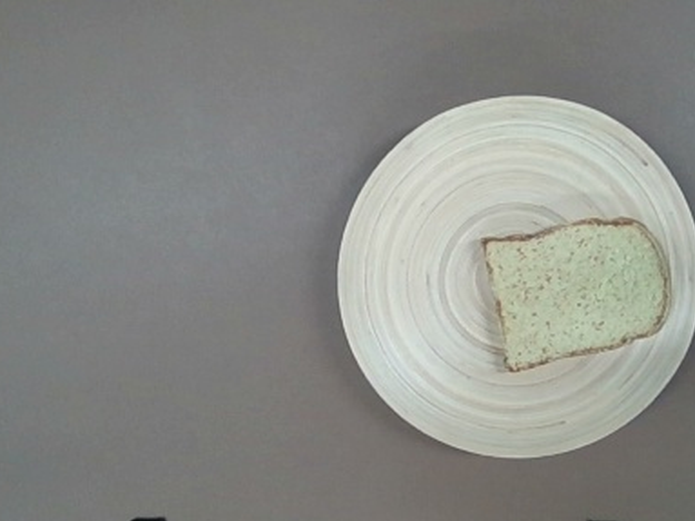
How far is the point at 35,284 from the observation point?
0.671 metres

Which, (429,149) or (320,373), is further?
(320,373)

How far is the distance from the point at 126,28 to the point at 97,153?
0.112 meters

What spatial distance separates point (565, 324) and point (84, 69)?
18.60 inches

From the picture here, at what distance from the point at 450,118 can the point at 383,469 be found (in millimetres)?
319

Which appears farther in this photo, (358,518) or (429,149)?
(358,518)

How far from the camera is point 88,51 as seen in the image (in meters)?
0.650

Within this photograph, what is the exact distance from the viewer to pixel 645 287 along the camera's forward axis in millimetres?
553

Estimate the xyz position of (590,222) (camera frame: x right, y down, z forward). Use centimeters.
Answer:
(20.1, -3.1, 56.7)

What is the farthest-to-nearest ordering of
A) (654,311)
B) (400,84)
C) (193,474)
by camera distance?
1. (193,474)
2. (400,84)
3. (654,311)

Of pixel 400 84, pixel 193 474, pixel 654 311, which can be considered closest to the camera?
pixel 654 311

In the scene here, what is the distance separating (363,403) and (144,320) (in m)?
0.214

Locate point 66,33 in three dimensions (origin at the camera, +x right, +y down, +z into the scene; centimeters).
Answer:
(-24.3, -19.7, 65.1)

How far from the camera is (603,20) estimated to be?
23.15 inches

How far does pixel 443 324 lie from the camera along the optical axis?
60.8 cm

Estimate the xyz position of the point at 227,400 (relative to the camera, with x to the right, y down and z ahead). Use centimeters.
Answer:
(-10.8, 12.9, 65.5)

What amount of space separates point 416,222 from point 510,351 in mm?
135

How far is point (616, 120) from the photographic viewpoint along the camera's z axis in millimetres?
596

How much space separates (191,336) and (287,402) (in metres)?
0.106

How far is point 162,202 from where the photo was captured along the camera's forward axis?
65.0cm

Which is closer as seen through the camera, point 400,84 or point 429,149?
point 429,149

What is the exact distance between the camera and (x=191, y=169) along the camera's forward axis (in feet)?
2.114

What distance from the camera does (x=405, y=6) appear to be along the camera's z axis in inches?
24.03
